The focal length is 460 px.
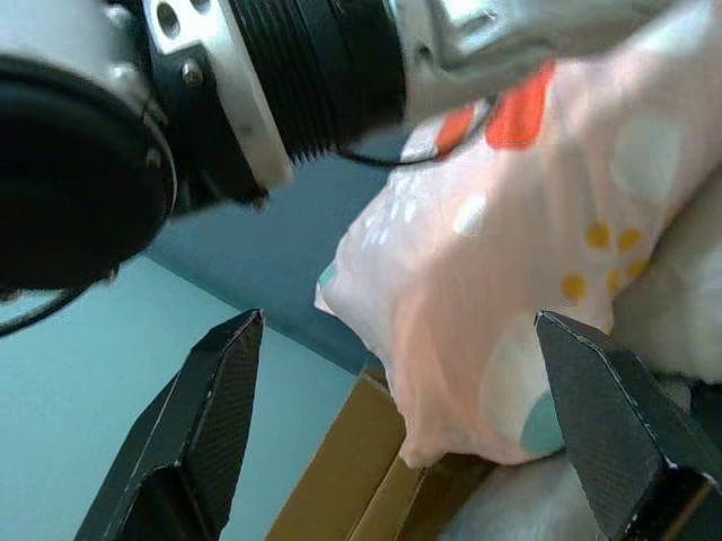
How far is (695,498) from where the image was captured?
0.064 meters

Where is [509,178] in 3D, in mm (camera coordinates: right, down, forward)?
(82, -47, 249)

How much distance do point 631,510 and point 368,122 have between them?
0.109 meters

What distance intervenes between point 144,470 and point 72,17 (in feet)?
0.352

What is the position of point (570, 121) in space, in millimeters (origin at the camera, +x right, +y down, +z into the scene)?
(112, -76, 241)

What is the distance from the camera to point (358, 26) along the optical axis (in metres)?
0.117

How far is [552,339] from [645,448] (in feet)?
0.128

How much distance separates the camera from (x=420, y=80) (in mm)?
128

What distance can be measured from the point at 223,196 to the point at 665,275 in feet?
0.792

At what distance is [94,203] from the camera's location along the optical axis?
0.345 feet

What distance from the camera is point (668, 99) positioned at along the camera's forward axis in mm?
236

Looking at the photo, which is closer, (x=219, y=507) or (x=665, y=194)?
(x=219, y=507)

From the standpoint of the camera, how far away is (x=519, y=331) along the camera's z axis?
0.266 metres

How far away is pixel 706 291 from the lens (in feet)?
0.742

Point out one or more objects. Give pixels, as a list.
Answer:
- brown cardboard box (361,473)

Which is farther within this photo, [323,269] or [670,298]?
[323,269]

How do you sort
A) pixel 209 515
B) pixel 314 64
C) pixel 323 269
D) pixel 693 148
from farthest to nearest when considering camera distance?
pixel 323 269, pixel 693 148, pixel 314 64, pixel 209 515

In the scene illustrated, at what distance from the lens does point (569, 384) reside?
94 mm
